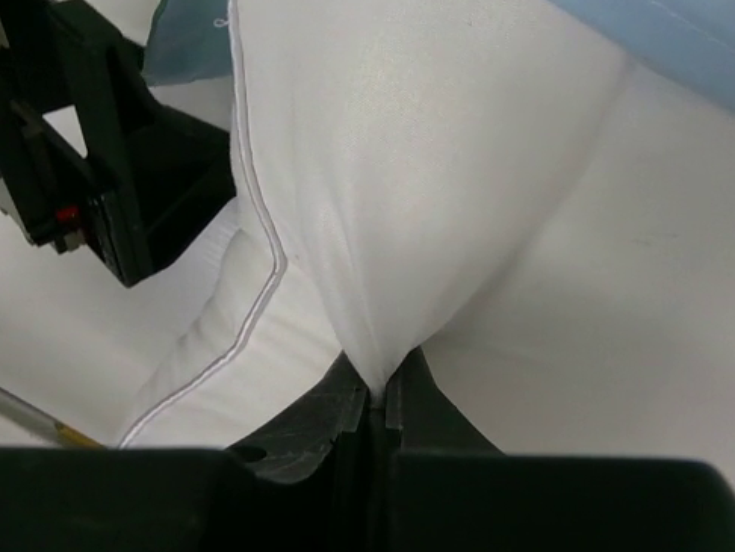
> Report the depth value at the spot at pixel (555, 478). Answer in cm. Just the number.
3.2
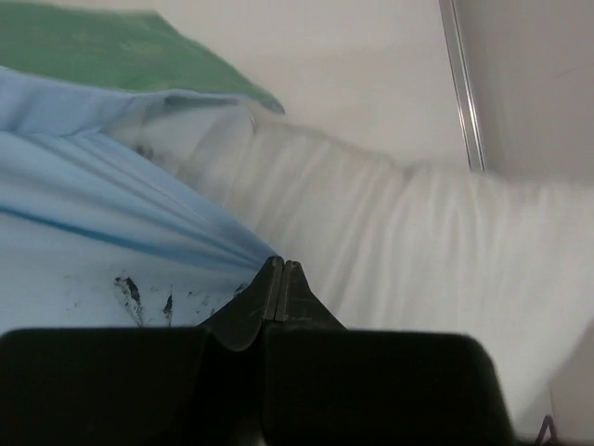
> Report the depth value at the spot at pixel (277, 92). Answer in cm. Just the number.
43.5
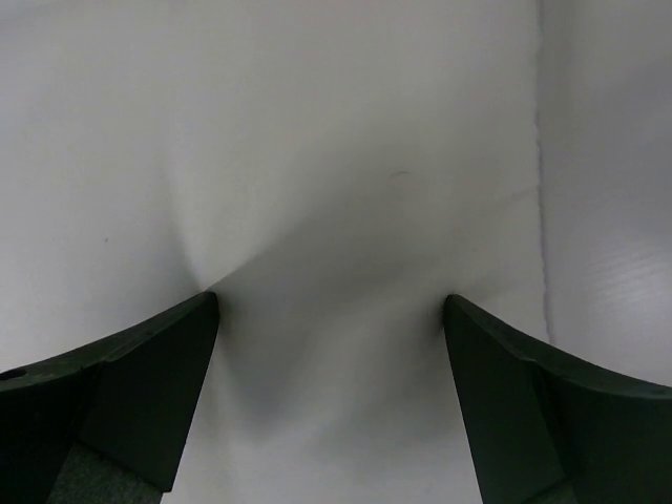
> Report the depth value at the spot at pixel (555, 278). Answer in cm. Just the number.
15.2
